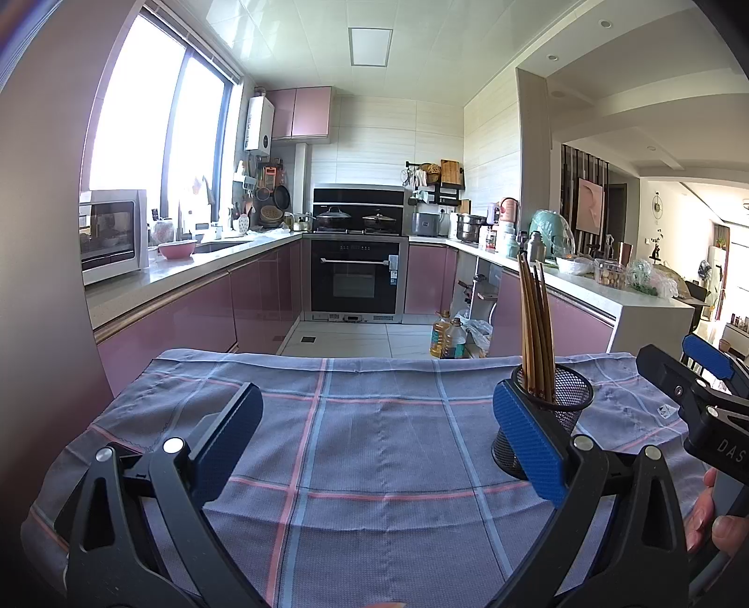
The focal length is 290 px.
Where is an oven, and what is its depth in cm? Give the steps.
Pixel: (355, 277)
Edges: (306, 276), (405, 279)
Apparent span = sqrt((405 - 306)**2 + (279 - 276)**2) = 99 px
Actual span ~ 85.6 cm
Depth = focal length * actual span / apparent span = 290 * 85.6 / 99 = 250.7 cm
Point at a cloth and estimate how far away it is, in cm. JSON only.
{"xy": [365, 490], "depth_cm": 21.9}
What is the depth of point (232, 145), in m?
1.885
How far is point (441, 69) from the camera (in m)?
1.785
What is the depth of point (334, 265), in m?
2.438
